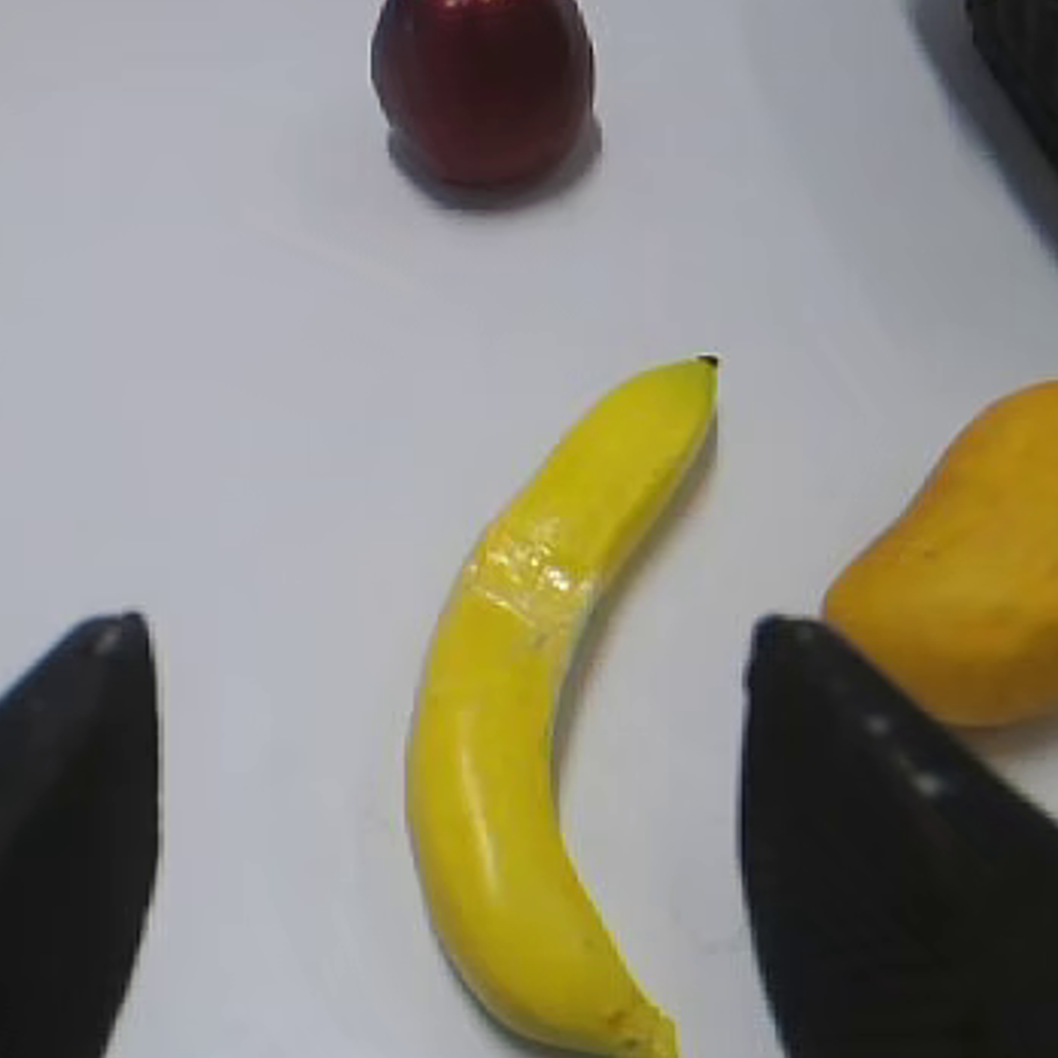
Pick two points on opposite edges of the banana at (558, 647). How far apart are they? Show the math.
True size ≈ 14.9 cm
Edge pixels: (535, 1043), (571, 430)
Size in the image = √((571 - 535)² + (1043 - 430)²) = 614 px
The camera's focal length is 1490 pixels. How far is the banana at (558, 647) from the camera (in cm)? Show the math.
Depth = focal length · true size / size in the image = 1490 · 14.9 / 614 = 36.2 cm
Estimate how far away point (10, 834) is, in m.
0.084
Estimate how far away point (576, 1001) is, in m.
0.304
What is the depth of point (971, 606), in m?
0.337
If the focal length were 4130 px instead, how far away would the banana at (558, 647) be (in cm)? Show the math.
Depth = focal length · true size / size in the image = 4130 · 14.9 / 614 = 100.2 cm
